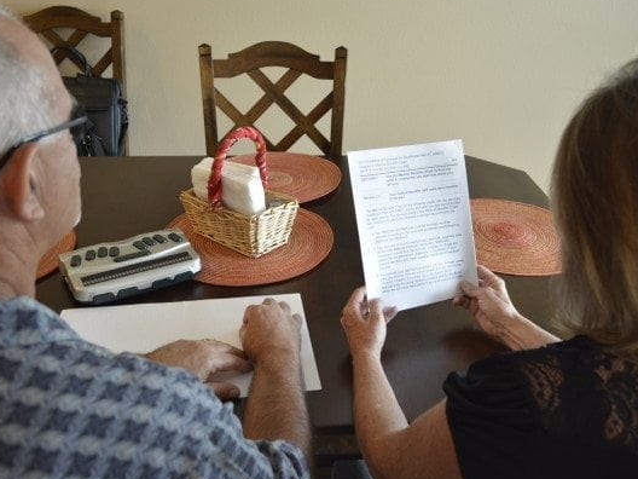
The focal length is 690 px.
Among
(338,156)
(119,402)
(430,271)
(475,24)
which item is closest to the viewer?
(119,402)

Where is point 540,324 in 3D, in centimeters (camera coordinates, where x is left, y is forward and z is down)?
(-39, 121, 15)

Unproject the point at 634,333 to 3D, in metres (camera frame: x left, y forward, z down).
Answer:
(-0.36, 0.78, 0.11)

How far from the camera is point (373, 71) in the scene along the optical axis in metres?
2.77

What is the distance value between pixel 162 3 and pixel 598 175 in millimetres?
2232

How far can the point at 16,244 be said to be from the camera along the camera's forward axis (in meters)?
0.81

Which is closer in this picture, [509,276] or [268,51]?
[509,276]

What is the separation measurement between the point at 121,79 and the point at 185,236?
137 centimetres

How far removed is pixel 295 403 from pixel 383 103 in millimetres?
2040

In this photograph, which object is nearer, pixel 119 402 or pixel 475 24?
pixel 119 402

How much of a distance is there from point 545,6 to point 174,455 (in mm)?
2457

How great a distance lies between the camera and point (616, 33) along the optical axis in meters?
2.71

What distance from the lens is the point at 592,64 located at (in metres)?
2.77

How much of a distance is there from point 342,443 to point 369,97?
6.59 feet

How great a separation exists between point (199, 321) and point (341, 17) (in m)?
1.79

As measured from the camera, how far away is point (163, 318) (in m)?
1.21

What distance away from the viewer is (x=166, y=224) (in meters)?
1.52

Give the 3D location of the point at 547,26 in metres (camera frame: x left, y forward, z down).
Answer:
(-0.91, 2.70, -0.85)

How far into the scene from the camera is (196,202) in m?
1.41

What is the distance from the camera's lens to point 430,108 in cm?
285

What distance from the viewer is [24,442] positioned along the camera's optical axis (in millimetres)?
678

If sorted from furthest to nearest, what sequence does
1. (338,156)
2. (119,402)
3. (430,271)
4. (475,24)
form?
1. (475,24)
2. (338,156)
3. (430,271)
4. (119,402)

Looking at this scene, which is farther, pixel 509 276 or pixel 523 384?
pixel 509 276
